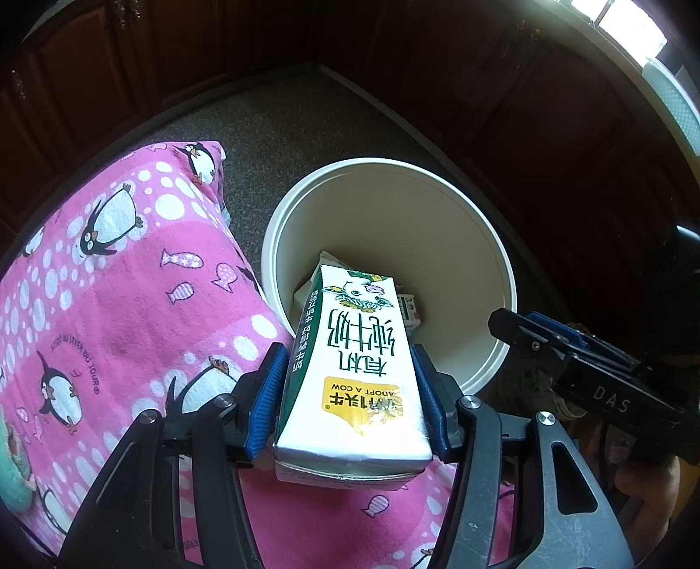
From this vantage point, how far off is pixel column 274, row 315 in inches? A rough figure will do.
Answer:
Around 6 in
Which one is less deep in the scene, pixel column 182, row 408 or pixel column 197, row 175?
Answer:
Pixel column 182, row 408
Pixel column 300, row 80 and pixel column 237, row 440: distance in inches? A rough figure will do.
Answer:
Around 56 in
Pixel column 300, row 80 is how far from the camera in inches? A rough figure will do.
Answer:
Around 40 in
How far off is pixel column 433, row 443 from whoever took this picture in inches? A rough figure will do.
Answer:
Around 3 in
